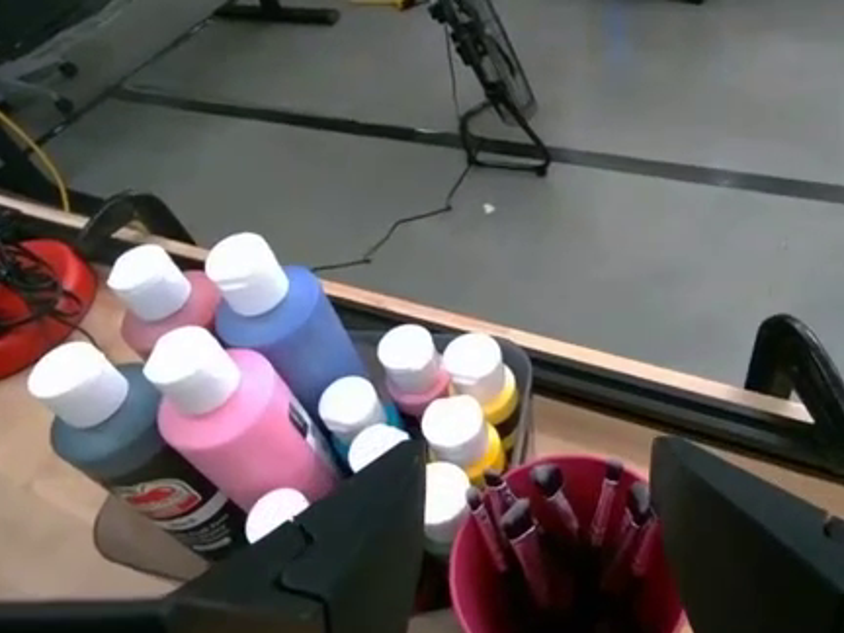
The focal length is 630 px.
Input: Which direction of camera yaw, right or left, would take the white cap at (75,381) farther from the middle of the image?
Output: right
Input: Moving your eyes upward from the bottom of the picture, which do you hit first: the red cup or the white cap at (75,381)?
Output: the red cup
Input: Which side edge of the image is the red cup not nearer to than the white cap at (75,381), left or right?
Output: left
